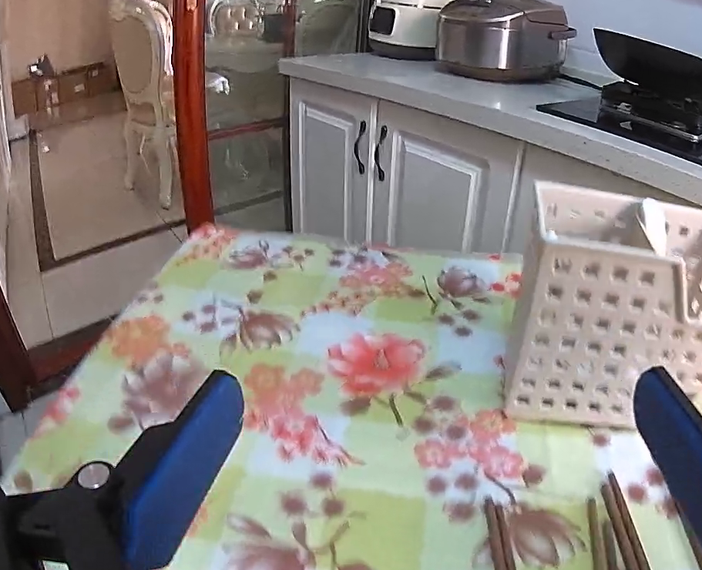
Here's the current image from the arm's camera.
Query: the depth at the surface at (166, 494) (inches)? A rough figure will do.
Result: 3 inches.
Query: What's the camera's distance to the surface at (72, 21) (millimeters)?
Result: 4176 millimeters.
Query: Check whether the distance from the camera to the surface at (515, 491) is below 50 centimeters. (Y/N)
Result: Y.
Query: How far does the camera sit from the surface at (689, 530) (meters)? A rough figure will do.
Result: 0.22 meters.
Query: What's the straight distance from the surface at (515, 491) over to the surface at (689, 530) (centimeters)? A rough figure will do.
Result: 12 centimeters.
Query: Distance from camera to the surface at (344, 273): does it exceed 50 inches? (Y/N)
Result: N.
